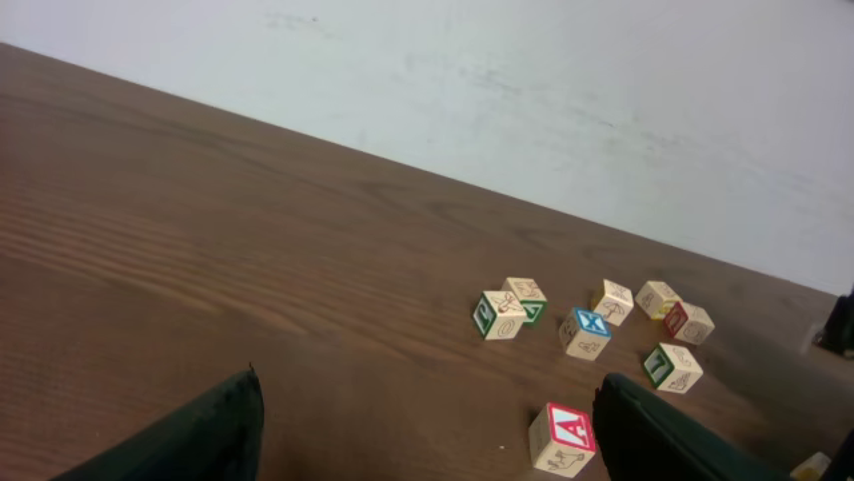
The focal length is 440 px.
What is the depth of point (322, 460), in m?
0.239
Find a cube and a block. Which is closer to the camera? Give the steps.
Cube: pixel (611, 302), depth ≈ 42.2 cm
Block: pixel (671, 366), depth ≈ 36.3 cm
Compare the depths: 36.3 < 42.2
Closer to the camera: block
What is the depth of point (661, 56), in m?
0.528
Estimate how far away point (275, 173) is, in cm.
48.0
